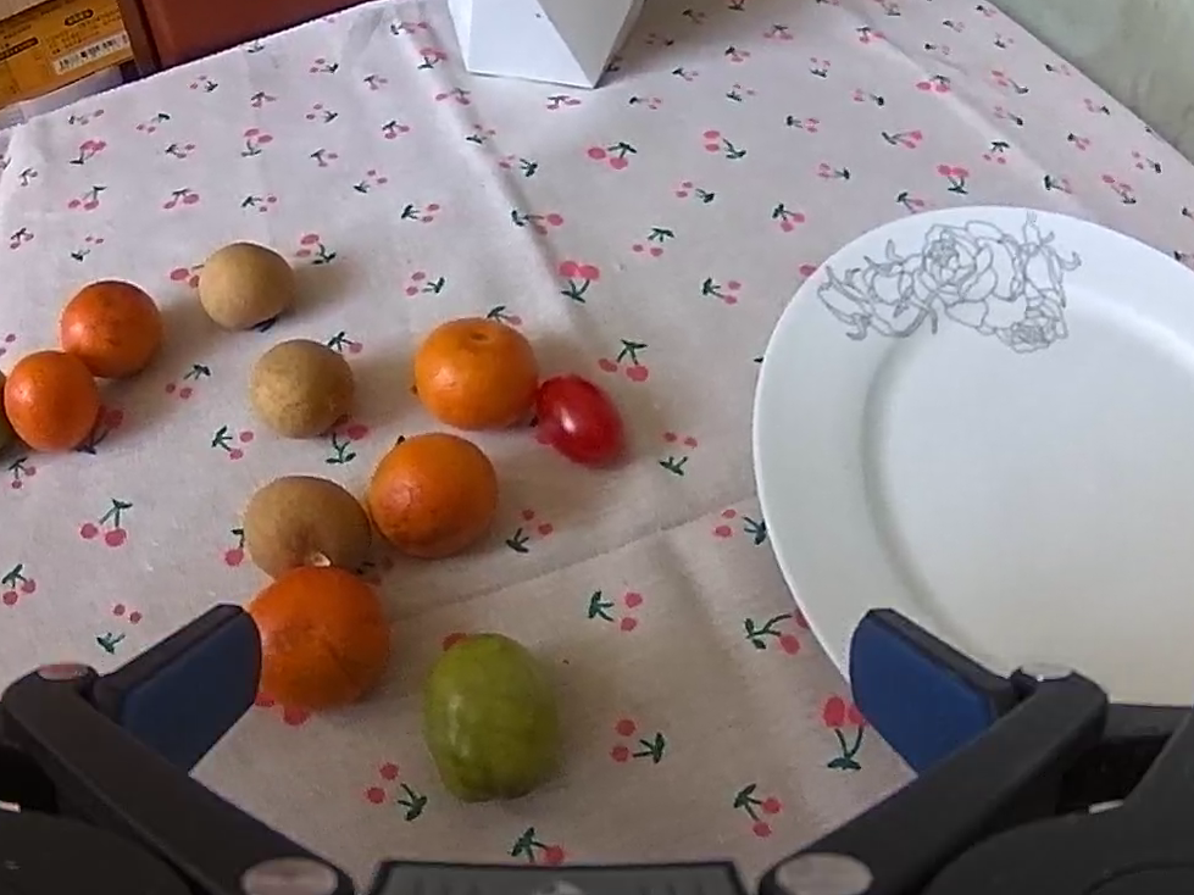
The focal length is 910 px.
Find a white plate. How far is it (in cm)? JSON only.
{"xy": [1025, 432], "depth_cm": 23.6}
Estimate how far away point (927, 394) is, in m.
0.24
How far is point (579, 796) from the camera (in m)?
0.18
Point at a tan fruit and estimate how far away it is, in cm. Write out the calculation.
Position in the image: (299, 382)
Edge pixels: (250, 388), (353, 388)
Span in pixels = 353 - 250 = 103 px
Real span ≈ 2.7 cm
Distance from the camera = focal length × real span / span in pixels = 910 × 2.7 / 103 = 23.9 cm
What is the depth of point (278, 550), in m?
0.20
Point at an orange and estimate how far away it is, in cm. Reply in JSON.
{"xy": [320, 618], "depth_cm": 18.5}
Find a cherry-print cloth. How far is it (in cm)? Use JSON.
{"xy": [781, 107], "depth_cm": 34.4}
